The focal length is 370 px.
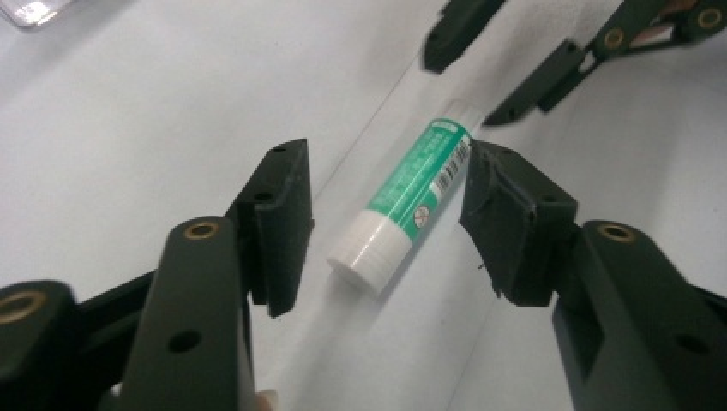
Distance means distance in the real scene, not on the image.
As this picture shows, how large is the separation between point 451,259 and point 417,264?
0.02m

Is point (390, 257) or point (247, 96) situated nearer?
point (390, 257)

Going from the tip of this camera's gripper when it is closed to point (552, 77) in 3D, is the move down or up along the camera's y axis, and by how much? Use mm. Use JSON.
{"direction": "up", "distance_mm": 41}

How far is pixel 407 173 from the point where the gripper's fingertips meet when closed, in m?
0.05

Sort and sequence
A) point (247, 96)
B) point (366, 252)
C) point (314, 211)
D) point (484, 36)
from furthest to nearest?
1. point (484, 36)
2. point (247, 96)
3. point (314, 211)
4. point (366, 252)

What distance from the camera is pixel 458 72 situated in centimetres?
20.9

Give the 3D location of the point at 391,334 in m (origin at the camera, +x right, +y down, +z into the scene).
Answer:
(0.012, 0.054, 0.155)

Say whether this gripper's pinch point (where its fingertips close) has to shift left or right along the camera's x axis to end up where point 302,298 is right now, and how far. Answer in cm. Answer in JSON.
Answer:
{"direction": "left", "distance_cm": 3.1}

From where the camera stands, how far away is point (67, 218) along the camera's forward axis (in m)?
0.16

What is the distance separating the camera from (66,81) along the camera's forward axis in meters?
0.19

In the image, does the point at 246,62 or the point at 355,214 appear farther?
the point at 246,62

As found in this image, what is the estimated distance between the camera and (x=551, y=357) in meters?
0.16

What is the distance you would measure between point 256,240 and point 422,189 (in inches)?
3.43

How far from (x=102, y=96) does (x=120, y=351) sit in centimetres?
17.0

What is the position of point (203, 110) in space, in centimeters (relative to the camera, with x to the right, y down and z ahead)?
(-8.1, -4.8, 18.8)

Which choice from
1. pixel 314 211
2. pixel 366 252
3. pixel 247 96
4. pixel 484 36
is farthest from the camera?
pixel 484 36

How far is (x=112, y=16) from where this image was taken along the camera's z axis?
8.10 inches

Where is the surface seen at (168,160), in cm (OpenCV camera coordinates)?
(-9.3, -2.2, 17.6)

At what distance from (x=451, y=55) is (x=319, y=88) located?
0.08 meters

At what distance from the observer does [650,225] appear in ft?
0.60

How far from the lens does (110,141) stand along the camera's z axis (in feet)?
0.58

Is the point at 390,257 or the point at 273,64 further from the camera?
the point at 273,64

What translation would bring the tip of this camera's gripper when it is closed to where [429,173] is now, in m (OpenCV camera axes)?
(0.023, -0.009, 0.049)

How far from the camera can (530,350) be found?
0.16 meters

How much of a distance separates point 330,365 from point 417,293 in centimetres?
4.7

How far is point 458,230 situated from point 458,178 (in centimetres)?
2.6

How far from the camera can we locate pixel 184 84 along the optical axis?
193 millimetres
